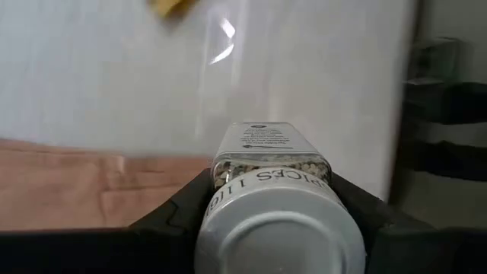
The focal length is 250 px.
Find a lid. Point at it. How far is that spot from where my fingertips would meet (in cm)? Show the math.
Where the fingertips would meet: pixel (268, 182), depth: about 11.0 cm
Lid: pixel (279, 228), depth: about 6.3 cm
Forward = object depth - fingertip depth = 6.3 - 11.0 = -4.7 cm
Right of the fingertips: about -0.1 cm
Down from the fingertips: about 0.4 cm
Total distance = sqrt(forward^2 + right^2 + down^2) = sqrt((-4.7)^2 + (-0.1)^2 + 0.4^2) = 4.7 cm
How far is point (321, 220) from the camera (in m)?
0.062
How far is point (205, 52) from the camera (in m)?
0.271
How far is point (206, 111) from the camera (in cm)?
27.5
